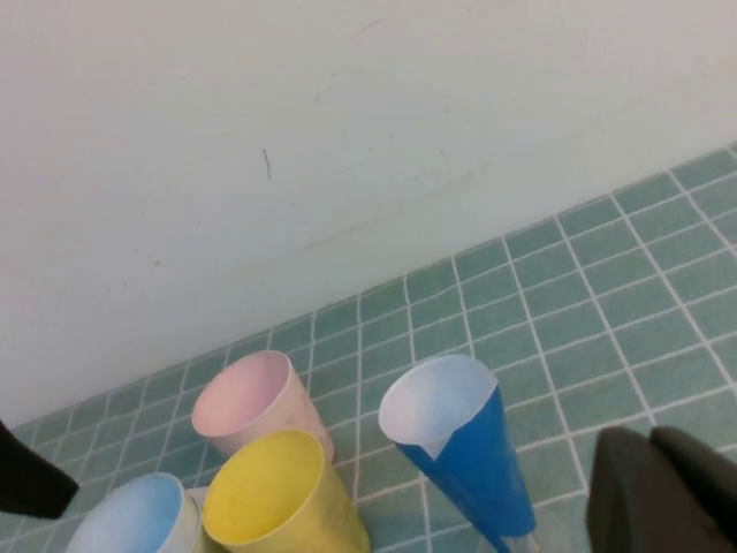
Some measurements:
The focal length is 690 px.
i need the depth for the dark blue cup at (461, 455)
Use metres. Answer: It's 0.294 metres away.
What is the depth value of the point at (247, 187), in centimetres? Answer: It's roughly 55.1 centimetres from the lens.
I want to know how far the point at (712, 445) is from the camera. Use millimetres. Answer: 354 millimetres or so.
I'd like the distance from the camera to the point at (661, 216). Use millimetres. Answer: The camera is 502 millimetres from the point at (661, 216).
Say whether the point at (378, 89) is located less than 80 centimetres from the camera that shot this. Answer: Yes
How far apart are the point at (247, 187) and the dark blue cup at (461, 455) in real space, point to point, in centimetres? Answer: Best guess: 32.6 centimetres.
